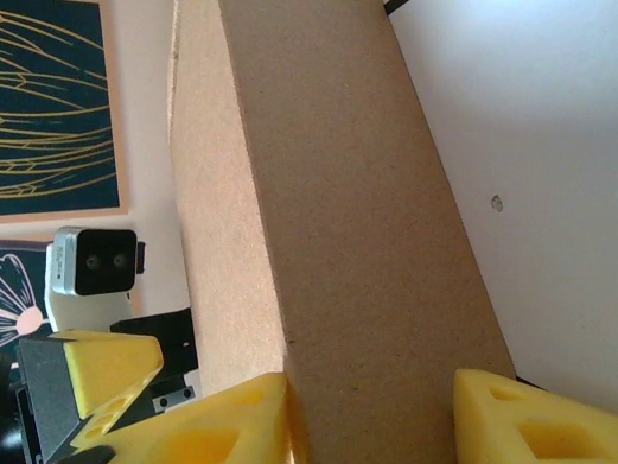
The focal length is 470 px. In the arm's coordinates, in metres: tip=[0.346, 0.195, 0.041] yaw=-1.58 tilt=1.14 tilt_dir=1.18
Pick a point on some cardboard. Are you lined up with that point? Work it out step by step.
Cardboard: pixel (333, 272)
Going straight down, the gripper lands at: (379, 396)
Error right in the picture ≈ -0.009 m
Error up in the picture ≈ 0.024 m
Picture right, in the arm's axes = (cos(yaw), sin(yaw)) = (cos(-1.58), sin(-1.58)) = (-0.009, -1.000)
Picture up, in the arm's axes = (-sin(yaw), cos(yaw)) = (1.000, -0.009)
Move = error right · picture right + error up · picture up = -0.009 · (-0.009, -1.000) + 0.024 · (1.000, -0.009) = (0.024, 0.009) m
Target = tip + move = (0.346, 0.195) + (0.024, 0.009) = (0.370, 0.204) m
Length of the move = √(0.024² + 0.009²) = 0.026 m
Lined up (within 0.02 m)? 0.026 ≥ 0.02, so no
